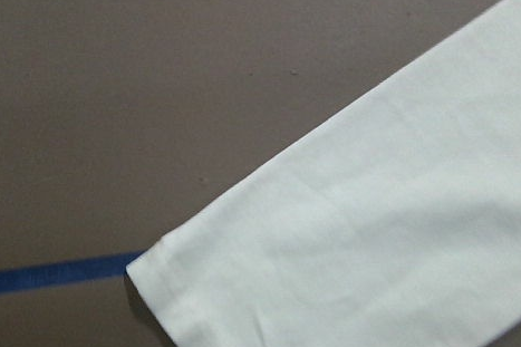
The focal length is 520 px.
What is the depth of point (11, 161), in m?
0.22
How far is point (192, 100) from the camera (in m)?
0.23
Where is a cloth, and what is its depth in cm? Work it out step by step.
Pixel: (384, 247)
Edge pixels: (331, 118), (490, 339)
Apparent span = sqrt((490 - 331)**2 + (339 - 118)**2) = 272 px
True span ~ 11.5 cm
Distance from the camera = focal length * true span / apparent span = 520 * 11.5 / 272 = 22.0 cm
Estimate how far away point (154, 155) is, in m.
0.22
